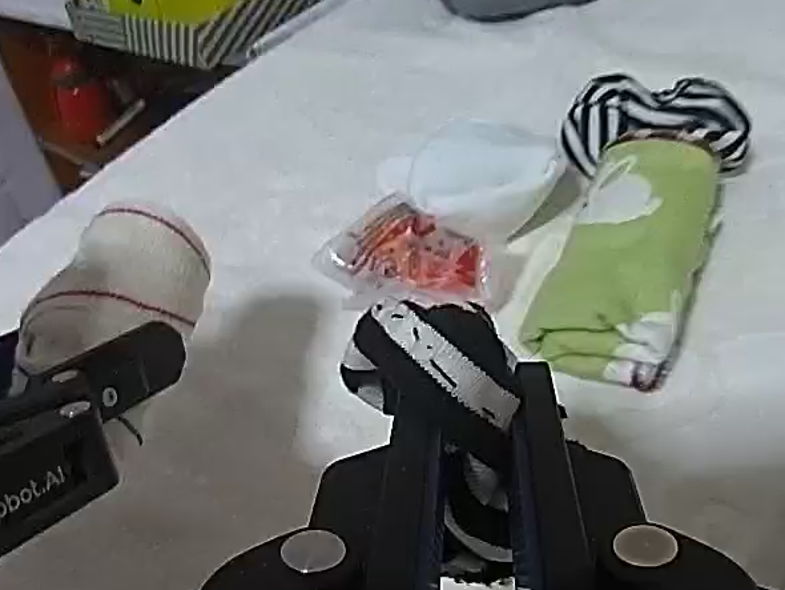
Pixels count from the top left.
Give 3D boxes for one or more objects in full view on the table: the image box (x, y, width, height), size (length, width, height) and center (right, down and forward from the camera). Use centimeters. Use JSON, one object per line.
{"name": "green rolled towel", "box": [523, 137, 197, 253], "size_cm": [10.4, 5.2, 3.5], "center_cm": [9.2, -1.0, 30.2]}

